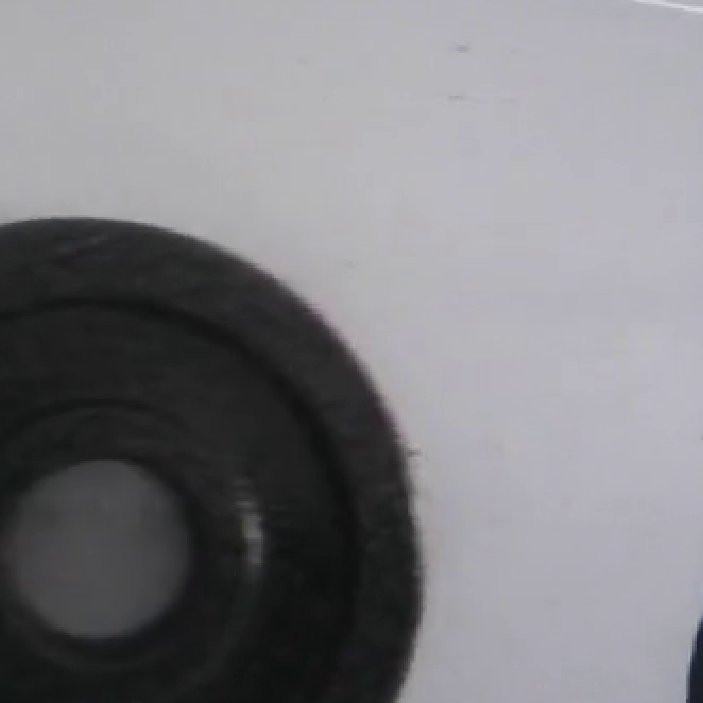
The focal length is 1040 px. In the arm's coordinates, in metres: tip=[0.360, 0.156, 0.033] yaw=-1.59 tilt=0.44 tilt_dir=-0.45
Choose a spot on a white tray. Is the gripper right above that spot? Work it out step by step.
White tray: at (566, 202)
Spot straight below the gripper: (247, 586)
Error right in the picture ≈ 0.053 m
Error up in the picture ≈ 0.057 m
Picture right, in the arm's axes = (cos(yaw), sin(yaw)) = (cos(-1.59), sin(-1.59)) = (-0.019, -1.000)
Picture up, in the arm's axes = (-sin(yaw), cos(yaw)) = (1.000, -0.019)
Move = error right × picture right + error up × picture up = 0.053 × (-0.019, -1.000) + 0.057 × (1.000, -0.019) = (0.056, -0.054) m
Goal = tip + move = (0.360, 0.156) + (0.056, -0.054) = (0.416, 0.102) m
Distance to move = √(0.056² + (-0.054)²) = 0.078 m
Lined up (within 0.02 m)? 0.078 ≥ 0.02, so no
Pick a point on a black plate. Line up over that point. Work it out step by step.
Black plate: at (79, 563)
Spot straight below the gripper: (247, 586)
Error right in the picture ≈ -0.022 m
Error up in the picture ≈ 0.003 m
Picture right, in the arm's axes = (cos(yaw), sin(yaw)) = (cos(-1.59), sin(-1.59)) = (-0.019, -1.000)
Picture up, in the arm's axes = (-sin(yaw), cos(yaw)) = (1.000, -0.019)
Move = error right × picture right + error up × picture up = -0.022 × (-0.019, -1.000) + 0.003 × (1.000, -0.019) = (0.003, 0.022) m
Goal = tip + move = (0.360, 0.156) + (0.003, 0.022) = (0.363, 0.178) m
Distance to move = √(0.003² + 0.022²) = 0.022 m
Lined up already (within 0.02 m)? 0.022 ≥ 0.02, so no
